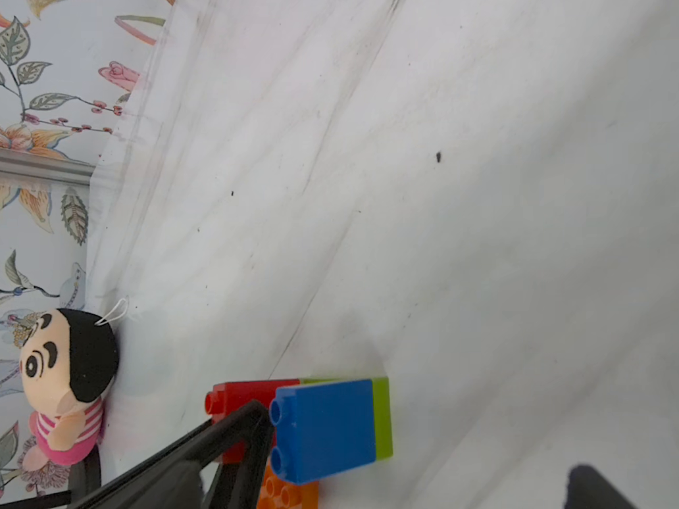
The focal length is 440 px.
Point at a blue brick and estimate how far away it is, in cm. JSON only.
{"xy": [320, 415], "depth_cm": 16.1}
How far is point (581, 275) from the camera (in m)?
0.138
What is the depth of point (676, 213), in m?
0.121
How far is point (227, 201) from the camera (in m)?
0.343
